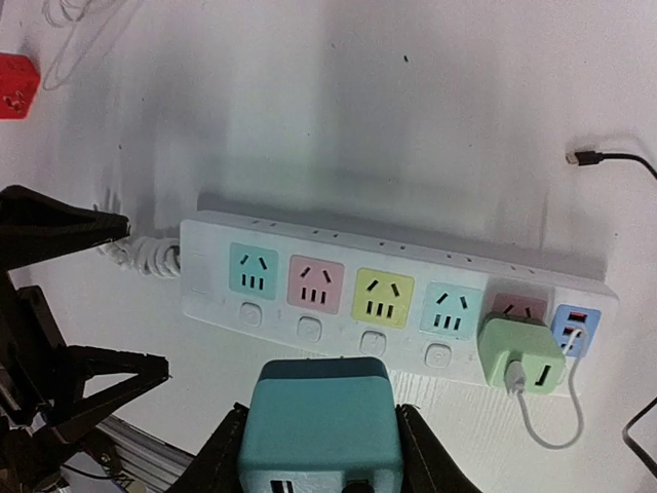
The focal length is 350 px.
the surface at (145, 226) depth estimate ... 0.28 metres.
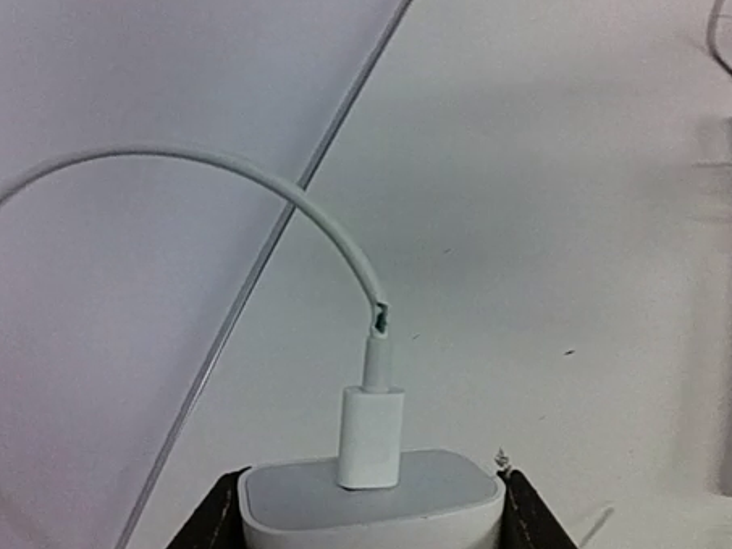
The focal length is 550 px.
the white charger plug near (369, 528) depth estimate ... 0.07 metres.
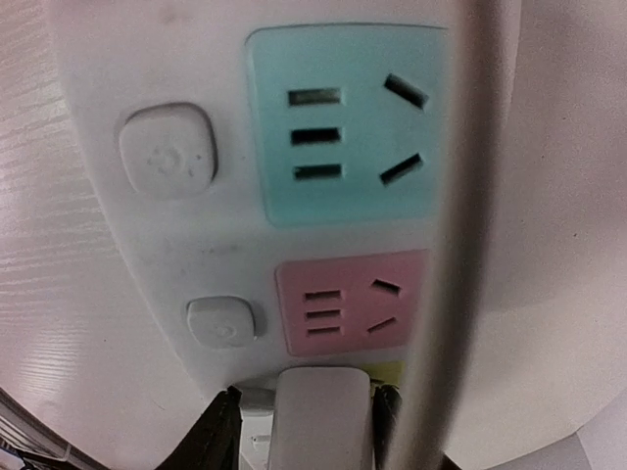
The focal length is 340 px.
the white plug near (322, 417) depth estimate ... 0.08 metres.
